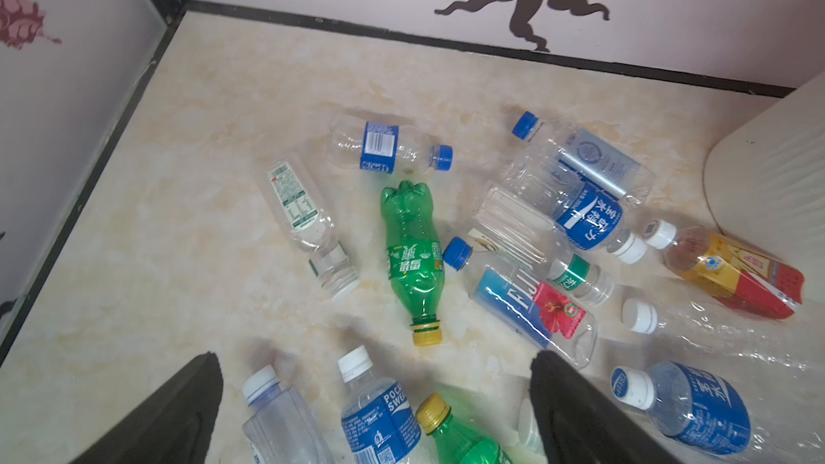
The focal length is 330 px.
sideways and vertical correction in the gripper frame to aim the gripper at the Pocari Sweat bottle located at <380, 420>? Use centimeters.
right 1.0 and down 21.3
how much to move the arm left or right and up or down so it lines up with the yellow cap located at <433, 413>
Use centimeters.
right 5.9 and down 22.6
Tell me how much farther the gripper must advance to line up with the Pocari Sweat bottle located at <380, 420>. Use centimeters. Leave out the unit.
11.0
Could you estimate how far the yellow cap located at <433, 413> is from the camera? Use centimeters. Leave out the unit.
30.5
